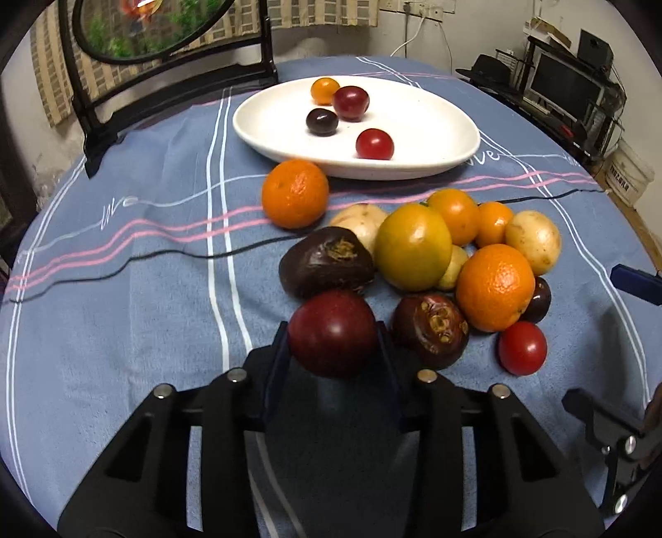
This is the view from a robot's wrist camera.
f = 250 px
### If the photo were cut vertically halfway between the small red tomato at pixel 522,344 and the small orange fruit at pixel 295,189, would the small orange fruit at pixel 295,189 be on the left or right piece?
Left

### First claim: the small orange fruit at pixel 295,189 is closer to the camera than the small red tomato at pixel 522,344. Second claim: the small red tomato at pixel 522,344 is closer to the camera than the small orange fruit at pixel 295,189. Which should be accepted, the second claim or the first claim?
The second claim

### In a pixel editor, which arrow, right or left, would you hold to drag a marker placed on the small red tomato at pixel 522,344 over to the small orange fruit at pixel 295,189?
Left

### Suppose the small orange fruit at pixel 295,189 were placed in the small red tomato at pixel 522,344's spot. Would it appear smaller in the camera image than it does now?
No

